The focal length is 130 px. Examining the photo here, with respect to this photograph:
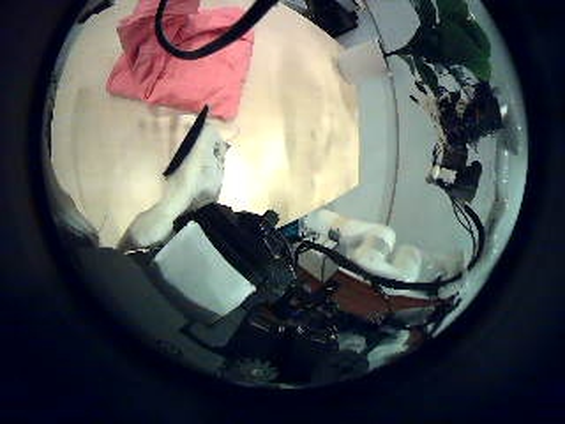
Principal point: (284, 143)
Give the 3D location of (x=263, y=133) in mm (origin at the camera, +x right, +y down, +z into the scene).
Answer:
(-49, -23, 320)

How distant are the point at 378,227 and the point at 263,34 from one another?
0.635 m

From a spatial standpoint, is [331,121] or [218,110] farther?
[331,121]

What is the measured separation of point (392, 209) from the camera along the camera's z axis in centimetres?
82.8

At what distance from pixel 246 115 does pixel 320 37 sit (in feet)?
1.639

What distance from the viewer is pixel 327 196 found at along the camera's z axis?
491 mm

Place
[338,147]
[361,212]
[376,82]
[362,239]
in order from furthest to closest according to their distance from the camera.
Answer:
[361,212] → [376,82] → [338,147] → [362,239]

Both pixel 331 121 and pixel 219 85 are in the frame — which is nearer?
pixel 219 85

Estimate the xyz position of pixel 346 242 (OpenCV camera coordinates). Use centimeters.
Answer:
(18.4, 29.4, 31.0)

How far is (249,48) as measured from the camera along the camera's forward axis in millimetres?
256

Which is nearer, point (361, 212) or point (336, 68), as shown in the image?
point (336, 68)

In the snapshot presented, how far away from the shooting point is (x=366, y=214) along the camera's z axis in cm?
101.5

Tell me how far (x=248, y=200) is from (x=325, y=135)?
339 mm

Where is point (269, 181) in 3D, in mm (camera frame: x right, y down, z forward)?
(-38, 96, 330)

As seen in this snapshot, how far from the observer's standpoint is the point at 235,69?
0.231m

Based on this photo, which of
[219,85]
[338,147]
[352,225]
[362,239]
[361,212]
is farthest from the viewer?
[361,212]

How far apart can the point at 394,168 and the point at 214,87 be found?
47.60 inches

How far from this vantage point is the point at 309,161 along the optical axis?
423 millimetres

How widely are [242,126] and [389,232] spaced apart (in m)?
0.468

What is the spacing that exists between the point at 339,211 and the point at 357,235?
1.100 m

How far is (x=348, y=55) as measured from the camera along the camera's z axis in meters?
0.494

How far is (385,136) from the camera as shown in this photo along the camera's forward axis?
896 mm

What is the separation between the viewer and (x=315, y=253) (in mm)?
879
